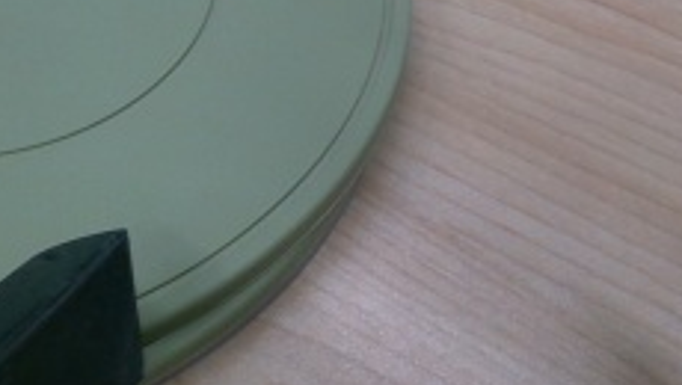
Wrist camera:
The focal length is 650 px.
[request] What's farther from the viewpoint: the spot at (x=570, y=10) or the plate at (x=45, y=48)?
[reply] spot at (x=570, y=10)
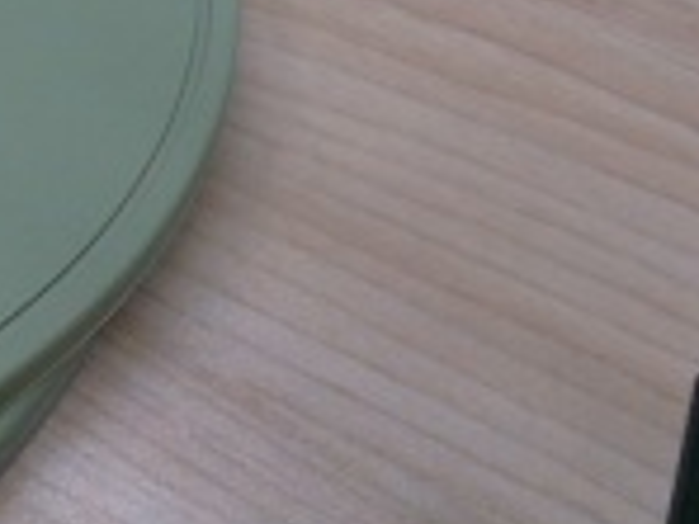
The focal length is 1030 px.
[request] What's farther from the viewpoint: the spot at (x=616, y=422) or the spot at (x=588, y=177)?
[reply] spot at (x=588, y=177)
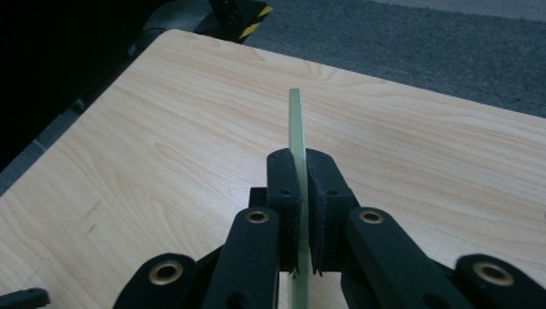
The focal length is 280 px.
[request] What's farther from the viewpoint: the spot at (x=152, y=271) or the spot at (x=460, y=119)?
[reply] spot at (x=460, y=119)
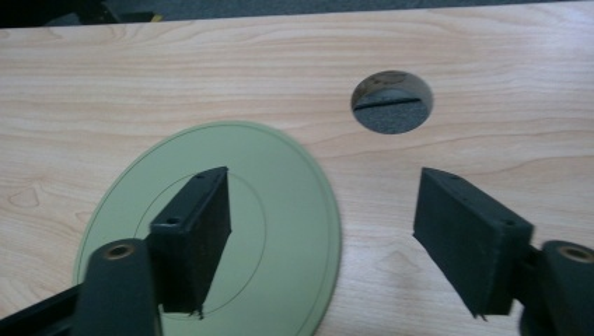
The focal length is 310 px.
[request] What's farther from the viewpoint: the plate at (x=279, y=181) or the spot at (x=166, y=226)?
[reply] plate at (x=279, y=181)
